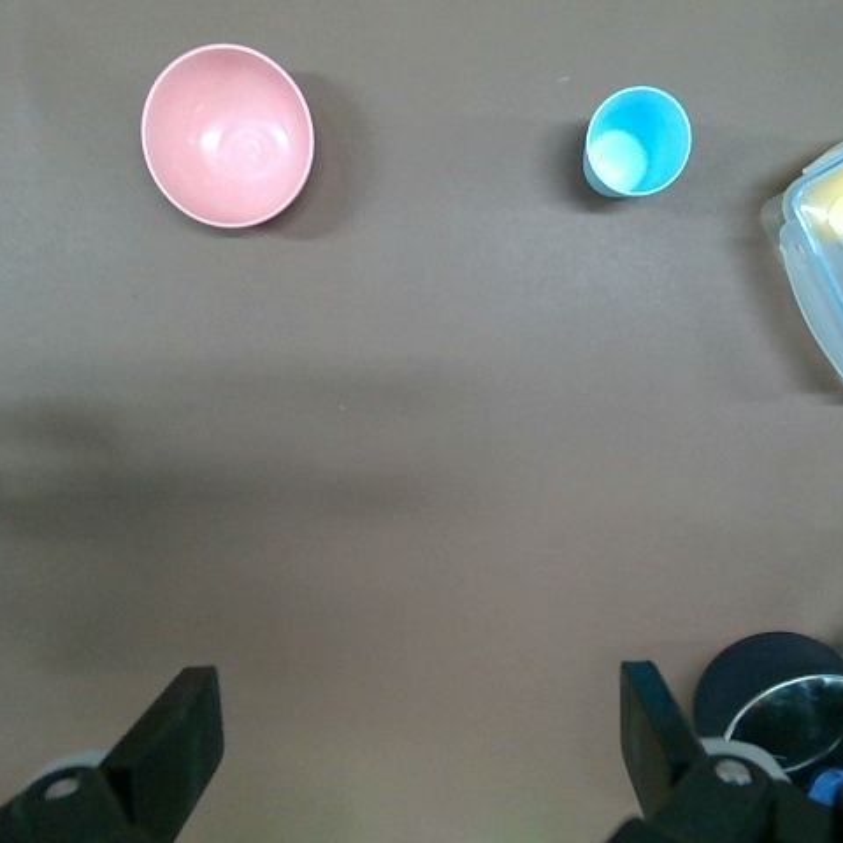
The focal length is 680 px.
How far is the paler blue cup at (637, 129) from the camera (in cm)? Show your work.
True size ≈ 8.6 cm
Opposite edges: (637, 86), (637, 195)
Size in the image = 195 - 86 = 109 px
Distance = focal length · true size / size in the image = 680 · 8.6 / 109 = 53.7 cm
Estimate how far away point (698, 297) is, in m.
0.59
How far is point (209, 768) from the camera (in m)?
0.14
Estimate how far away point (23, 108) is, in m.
0.57
